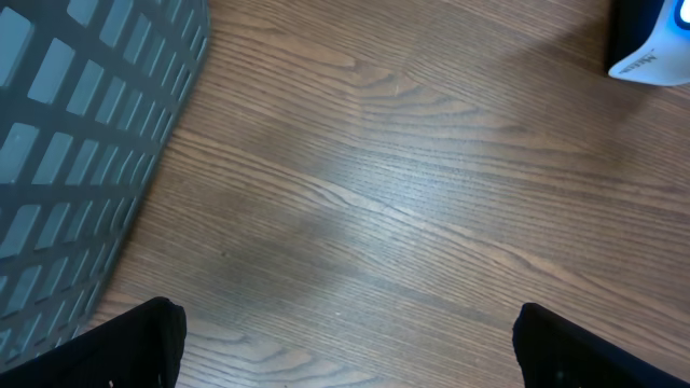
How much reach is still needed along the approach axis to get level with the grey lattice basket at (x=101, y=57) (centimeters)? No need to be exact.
Approximately 11 centimeters.
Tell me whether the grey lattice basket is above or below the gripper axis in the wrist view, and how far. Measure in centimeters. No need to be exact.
It's 6 centimeters up.
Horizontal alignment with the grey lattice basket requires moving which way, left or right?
The grey lattice basket? left.
